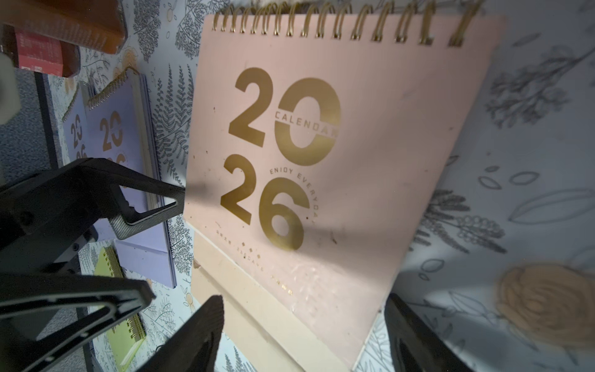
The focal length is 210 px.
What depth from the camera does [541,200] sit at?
0.07 meters

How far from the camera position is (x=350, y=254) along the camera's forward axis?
9.9cm

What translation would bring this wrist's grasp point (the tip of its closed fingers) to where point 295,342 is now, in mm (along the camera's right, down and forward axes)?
(-3, 41, 37)

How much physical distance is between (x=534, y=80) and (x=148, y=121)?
27.1cm

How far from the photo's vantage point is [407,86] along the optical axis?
0.08m

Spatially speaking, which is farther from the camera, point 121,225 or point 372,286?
point 121,225

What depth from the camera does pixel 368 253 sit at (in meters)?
0.09

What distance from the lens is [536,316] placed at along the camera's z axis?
0.236 feet

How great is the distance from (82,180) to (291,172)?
0.17 meters

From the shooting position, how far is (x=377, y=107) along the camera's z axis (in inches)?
3.30

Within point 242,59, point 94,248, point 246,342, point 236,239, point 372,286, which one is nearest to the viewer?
point 372,286

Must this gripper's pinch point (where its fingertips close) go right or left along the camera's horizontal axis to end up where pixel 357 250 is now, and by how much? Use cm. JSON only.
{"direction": "right", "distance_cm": 2.6}

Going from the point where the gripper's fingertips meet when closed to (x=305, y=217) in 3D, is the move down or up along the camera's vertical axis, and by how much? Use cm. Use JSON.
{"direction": "up", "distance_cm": 3.6}

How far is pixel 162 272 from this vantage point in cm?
23.6

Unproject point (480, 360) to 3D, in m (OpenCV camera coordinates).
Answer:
(0.072, 0.064, 0.082)

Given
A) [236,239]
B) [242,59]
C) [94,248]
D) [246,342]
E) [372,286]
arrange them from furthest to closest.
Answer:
[94,248], [246,342], [236,239], [242,59], [372,286]

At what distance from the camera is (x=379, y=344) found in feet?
0.34

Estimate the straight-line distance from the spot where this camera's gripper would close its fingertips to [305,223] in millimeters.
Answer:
36

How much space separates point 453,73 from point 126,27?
1.017 feet

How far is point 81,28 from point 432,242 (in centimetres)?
33.4

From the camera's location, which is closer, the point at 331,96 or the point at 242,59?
the point at 331,96

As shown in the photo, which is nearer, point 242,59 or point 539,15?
point 539,15

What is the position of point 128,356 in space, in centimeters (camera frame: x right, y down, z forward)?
(-28.3, 25.9, 34.1)

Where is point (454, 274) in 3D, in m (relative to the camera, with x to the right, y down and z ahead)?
(0.062, 0.033, 0.084)

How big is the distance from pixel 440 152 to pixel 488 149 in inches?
0.64

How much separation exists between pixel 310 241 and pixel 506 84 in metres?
0.10

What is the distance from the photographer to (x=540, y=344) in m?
0.07
